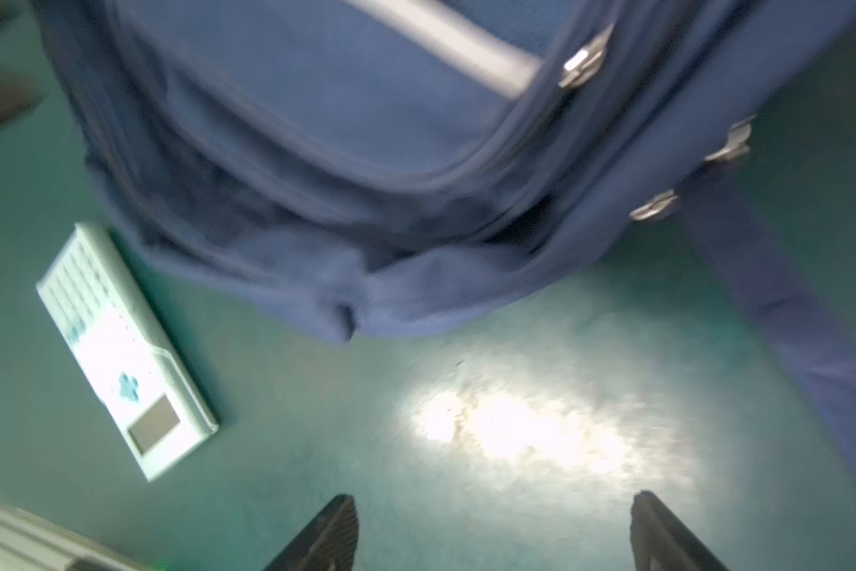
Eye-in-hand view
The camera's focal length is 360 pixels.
Tell me: right or left, which direction moves the gripper away from the calculator located at 126,354?
A: left
B: right
B
The backpack strap located at 797,332 is where the calculator located at 126,354 has to end up. Which way does it move, left or right?
A: left
B: right
B
Would carrying the backpack strap located at 797,332 to the calculator located at 126,354 move it farther from the camera or closer to the camera?
A: farther
B: closer
A
